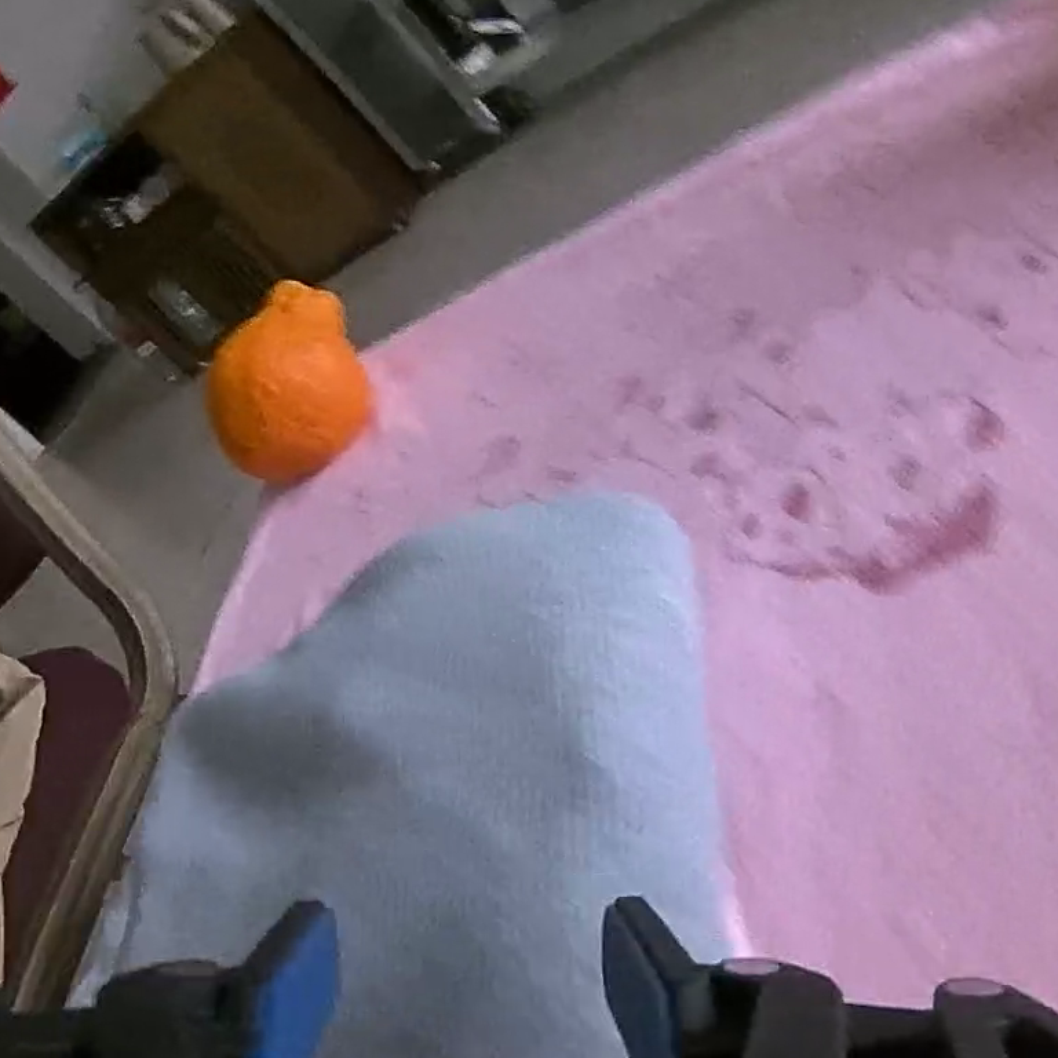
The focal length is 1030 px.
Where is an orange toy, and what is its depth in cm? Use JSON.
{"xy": [284, 390], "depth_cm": 55.2}
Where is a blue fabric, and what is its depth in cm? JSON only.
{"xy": [474, 758], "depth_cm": 25.2}
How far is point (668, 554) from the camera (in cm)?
29.8
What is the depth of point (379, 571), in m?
0.323
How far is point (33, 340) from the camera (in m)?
3.723
